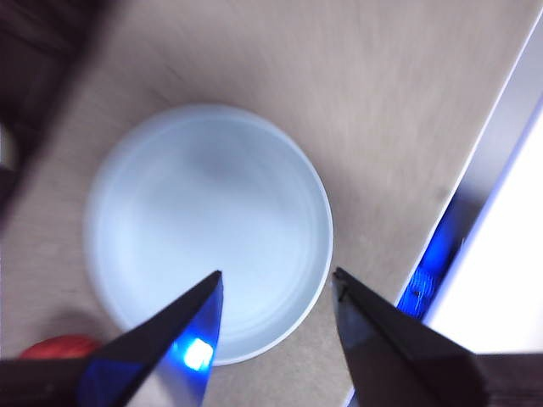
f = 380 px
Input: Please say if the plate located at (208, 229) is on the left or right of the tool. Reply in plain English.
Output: Hmm, left.
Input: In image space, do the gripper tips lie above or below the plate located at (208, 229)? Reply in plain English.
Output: In the photo, the gripper tips are below the plate located at (208, 229).
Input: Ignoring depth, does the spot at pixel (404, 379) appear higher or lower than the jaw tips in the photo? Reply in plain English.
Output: The spot at pixel (404, 379) is lower in the photo.
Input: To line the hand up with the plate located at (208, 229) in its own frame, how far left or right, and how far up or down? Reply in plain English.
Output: It's 5.8 cm left and 5.9 cm down.
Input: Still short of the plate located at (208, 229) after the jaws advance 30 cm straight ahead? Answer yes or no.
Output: No
